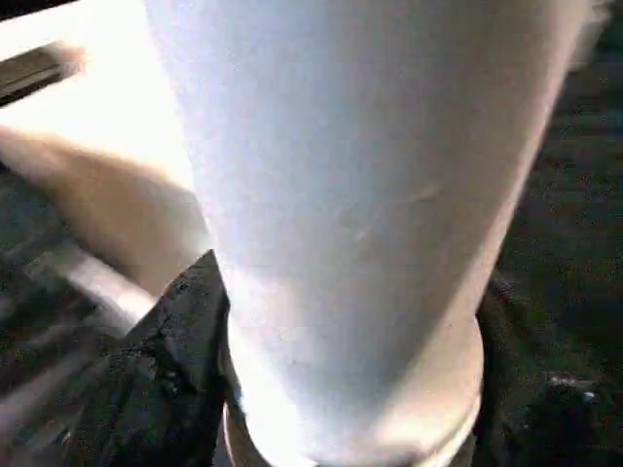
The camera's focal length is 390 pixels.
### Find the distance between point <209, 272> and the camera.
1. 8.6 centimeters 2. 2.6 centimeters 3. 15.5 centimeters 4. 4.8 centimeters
1

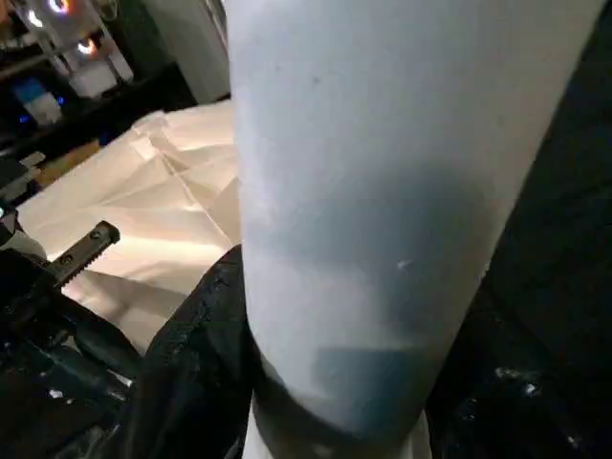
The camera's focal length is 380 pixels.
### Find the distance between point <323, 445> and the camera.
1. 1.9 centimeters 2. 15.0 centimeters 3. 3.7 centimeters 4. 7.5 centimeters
4

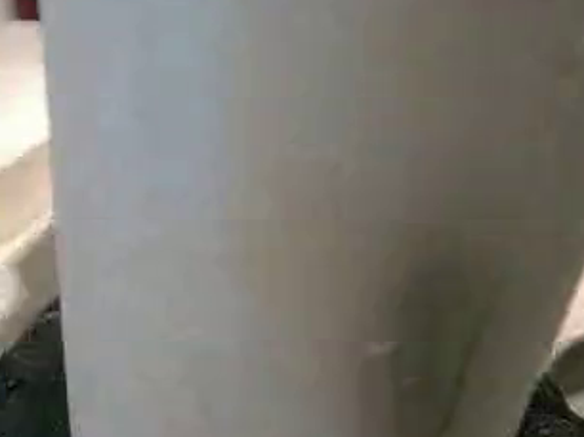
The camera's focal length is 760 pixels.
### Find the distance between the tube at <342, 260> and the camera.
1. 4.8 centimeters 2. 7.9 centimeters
1

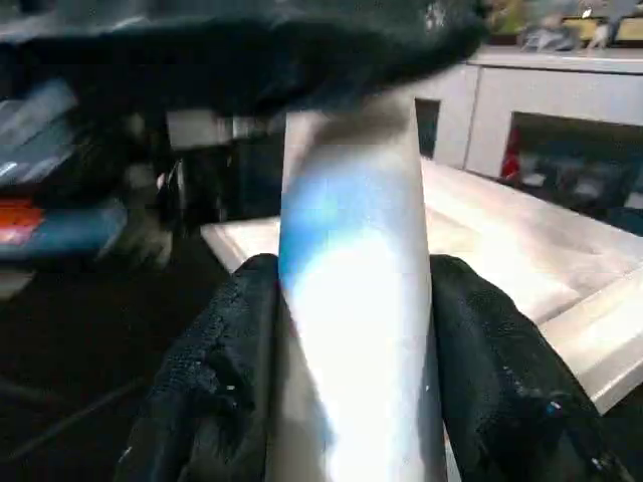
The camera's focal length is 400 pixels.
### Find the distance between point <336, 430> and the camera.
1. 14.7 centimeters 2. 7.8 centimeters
2

